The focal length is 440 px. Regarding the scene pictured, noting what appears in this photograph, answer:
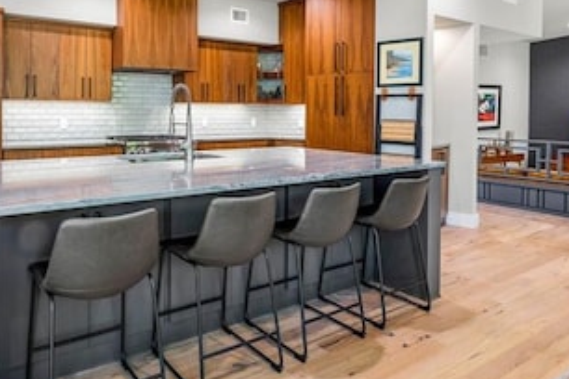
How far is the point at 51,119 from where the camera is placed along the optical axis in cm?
443

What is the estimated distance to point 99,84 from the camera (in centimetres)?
457

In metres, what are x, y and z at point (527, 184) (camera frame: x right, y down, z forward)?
(2.95, -0.16, 6.74)

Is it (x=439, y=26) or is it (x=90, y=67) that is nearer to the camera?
(x=90, y=67)

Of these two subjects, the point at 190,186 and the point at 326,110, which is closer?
the point at 190,186

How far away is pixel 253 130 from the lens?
21.8 ft

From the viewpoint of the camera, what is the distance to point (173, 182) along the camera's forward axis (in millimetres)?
2012

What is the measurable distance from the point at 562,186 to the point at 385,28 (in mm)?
3234

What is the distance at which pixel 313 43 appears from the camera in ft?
17.7

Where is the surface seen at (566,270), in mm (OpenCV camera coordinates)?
(2138, 574, 4411)

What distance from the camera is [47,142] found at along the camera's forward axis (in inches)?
172

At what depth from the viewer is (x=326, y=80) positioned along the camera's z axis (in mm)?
5320

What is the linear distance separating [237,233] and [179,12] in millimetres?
3795

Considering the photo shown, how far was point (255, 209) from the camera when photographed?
2.07 metres

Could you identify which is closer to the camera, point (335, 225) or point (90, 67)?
point (335, 225)

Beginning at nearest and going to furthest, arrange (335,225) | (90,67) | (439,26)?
(335,225), (90,67), (439,26)

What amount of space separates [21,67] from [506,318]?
178 inches

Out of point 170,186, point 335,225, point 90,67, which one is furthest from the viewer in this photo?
point 90,67

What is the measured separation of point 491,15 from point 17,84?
5.28 meters

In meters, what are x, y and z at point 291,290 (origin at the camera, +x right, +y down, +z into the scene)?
(-0.01, 0.63, 3.10)

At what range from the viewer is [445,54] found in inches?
215

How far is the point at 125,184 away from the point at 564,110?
10600mm

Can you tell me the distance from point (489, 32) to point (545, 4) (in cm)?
246
